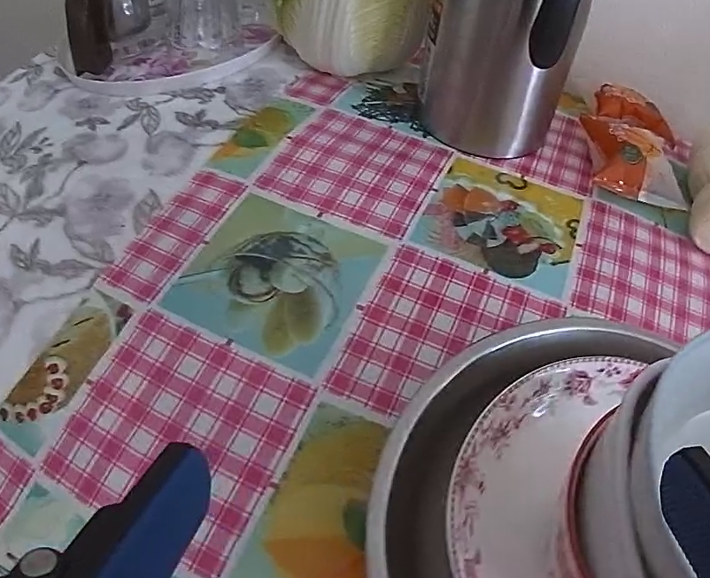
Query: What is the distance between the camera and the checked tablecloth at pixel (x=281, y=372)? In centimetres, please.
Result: Roughly 31.0 cm from the viewpoint.
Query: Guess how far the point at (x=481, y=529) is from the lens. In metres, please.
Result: I'd estimate 0.223 m.
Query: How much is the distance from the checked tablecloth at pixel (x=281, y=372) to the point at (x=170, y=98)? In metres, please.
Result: About 0.313 m.
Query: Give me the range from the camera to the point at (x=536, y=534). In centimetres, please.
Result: Roughly 23.3 cm from the viewpoint.
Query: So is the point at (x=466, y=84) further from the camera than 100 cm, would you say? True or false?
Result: false
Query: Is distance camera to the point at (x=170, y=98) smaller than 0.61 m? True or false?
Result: true
